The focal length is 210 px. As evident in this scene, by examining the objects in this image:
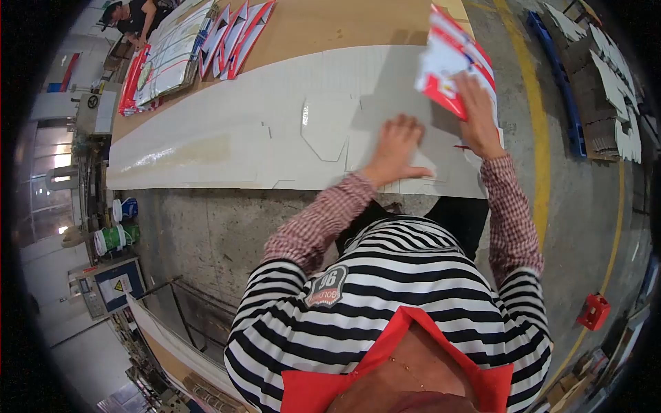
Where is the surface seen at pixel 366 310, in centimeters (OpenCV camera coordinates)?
(2.3, 10.3, 19.6)

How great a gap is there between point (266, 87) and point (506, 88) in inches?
53.02

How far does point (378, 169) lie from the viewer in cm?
39.5

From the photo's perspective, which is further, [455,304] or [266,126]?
[266,126]

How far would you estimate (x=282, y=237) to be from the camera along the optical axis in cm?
36.9

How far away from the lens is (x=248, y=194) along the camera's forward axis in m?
1.394

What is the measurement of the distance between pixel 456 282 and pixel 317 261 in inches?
10.08

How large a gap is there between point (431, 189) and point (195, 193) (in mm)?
1930

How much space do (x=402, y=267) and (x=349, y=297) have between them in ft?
0.224

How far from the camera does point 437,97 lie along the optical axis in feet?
0.940

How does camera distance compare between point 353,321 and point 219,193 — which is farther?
point 219,193

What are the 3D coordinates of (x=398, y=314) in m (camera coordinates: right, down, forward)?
(0.056, 0.106, 0.188)

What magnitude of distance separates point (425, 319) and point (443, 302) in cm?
3.0

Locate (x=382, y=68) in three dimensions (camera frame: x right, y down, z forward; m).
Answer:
(0.093, -0.327, 0.414)

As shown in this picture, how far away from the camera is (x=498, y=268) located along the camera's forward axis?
30.2 cm

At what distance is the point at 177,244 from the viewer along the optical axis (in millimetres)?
1753

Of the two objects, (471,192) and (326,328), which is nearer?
(326,328)

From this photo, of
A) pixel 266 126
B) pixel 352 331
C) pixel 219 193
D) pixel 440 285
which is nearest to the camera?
pixel 352 331

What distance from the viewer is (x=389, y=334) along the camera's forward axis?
6.80 inches

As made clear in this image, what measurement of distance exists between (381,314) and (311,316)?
0.072m

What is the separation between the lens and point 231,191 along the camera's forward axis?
1.453 m

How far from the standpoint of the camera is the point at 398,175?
0.401 meters

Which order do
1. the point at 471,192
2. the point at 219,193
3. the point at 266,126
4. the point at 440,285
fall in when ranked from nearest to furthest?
1. the point at 440,285
2. the point at 471,192
3. the point at 266,126
4. the point at 219,193
